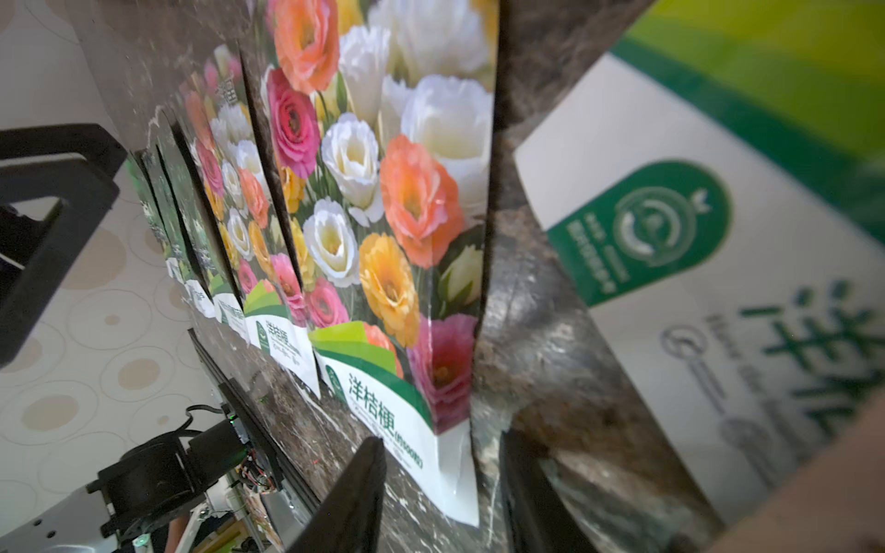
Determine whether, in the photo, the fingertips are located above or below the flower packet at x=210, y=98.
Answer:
Below
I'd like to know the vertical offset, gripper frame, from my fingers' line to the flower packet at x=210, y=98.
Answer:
Up 0.092 metres
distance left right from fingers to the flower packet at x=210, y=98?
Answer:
Left 0.122 metres
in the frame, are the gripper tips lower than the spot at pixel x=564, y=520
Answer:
No
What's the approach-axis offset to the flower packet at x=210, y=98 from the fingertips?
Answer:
0.119 metres
